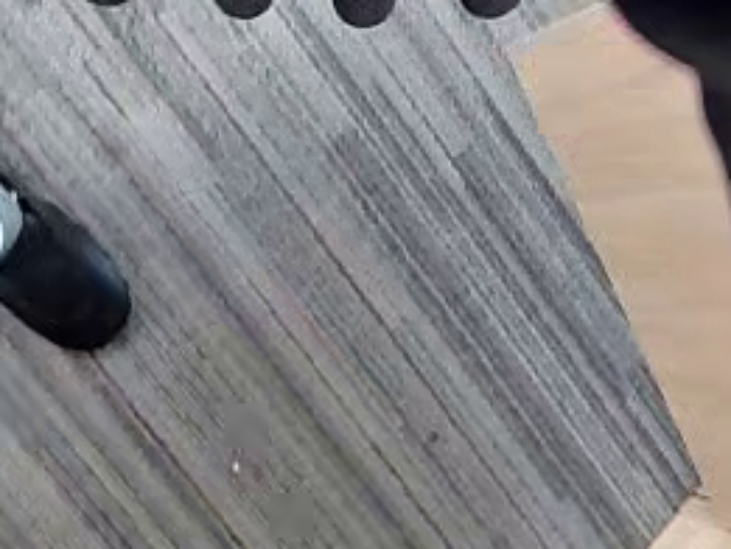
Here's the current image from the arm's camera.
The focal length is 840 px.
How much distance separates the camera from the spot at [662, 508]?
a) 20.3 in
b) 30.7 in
b) 30.7 in
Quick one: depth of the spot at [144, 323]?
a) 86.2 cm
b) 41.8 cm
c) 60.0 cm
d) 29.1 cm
c) 60.0 cm
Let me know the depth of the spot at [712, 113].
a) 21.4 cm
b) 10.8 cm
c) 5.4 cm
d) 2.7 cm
c) 5.4 cm
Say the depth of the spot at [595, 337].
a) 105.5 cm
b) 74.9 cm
b) 74.9 cm
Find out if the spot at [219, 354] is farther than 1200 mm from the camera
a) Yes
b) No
b) No
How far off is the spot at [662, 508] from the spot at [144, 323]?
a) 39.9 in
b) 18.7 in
b) 18.7 in
